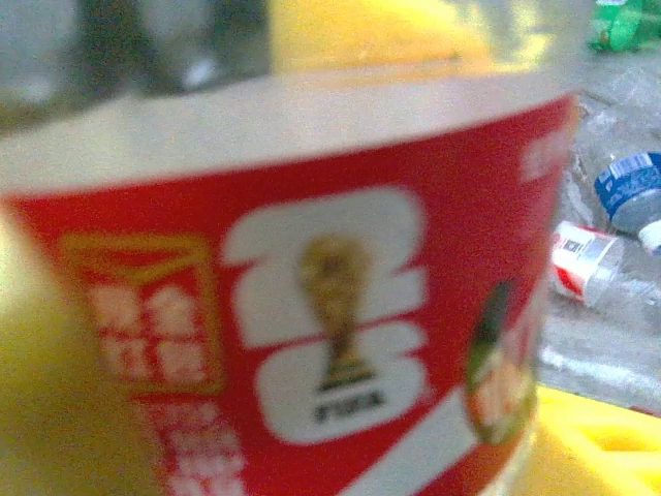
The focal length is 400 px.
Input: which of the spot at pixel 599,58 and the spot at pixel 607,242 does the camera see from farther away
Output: the spot at pixel 599,58
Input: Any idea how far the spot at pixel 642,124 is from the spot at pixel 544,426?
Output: 52.0 cm
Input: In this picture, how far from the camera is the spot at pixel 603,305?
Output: 36.1 cm
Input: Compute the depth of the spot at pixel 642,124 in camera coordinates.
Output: 44.7 cm
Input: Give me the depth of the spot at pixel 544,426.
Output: 6.8 cm
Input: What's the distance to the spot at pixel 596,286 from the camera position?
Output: 34.5 cm
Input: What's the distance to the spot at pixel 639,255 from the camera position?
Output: 34.3 cm
